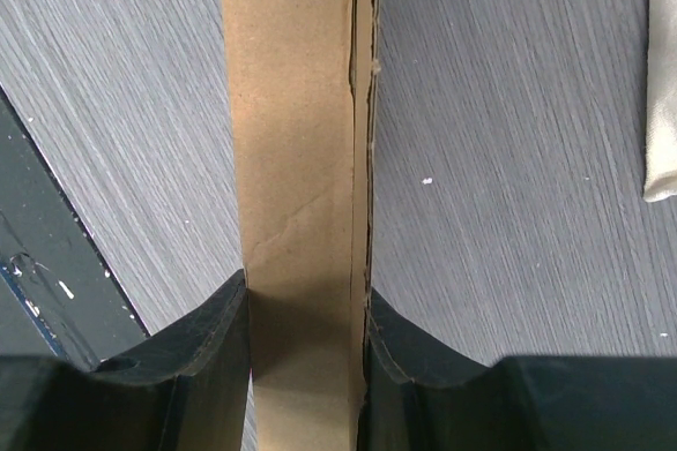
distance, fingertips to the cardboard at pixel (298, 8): 85 mm
